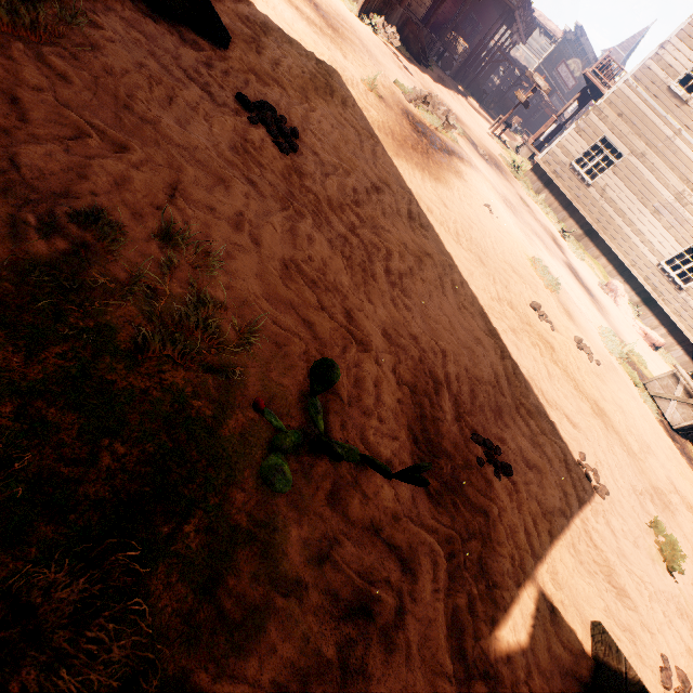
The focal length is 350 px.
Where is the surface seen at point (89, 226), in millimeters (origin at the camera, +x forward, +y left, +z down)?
(1711, 1270, -591)

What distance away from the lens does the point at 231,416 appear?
5.30 ft

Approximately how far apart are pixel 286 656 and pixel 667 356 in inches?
714

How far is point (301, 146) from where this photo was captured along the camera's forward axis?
14.0 feet

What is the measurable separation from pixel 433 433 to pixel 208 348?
5.79 ft

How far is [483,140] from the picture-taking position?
16.3 metres

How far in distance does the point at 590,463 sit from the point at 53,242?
5.51 metres

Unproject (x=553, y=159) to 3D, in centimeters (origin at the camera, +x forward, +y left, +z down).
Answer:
(1678, -1004, -905)

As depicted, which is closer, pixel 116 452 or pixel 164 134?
pixel 116 452

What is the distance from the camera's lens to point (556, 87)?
124ft

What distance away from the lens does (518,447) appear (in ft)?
11.6

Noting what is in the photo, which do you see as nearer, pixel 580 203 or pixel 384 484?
pixel 384 484

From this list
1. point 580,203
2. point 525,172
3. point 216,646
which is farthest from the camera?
point 525,172

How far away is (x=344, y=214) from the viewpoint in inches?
157

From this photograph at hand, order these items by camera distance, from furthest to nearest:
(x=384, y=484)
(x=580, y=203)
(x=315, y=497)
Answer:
(x=580, y=203) → (x=384, y=484) → (x=315, y=497)

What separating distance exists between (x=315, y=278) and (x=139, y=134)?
1.47 meters

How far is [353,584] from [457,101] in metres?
23.1

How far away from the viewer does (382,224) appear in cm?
445

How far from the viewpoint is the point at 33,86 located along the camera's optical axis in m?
1.95

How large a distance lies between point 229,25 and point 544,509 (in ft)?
23.7

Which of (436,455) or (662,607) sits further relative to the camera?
(662,607)

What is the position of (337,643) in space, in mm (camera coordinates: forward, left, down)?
(1398, 37, 1200)

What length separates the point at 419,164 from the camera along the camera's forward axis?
7133mm
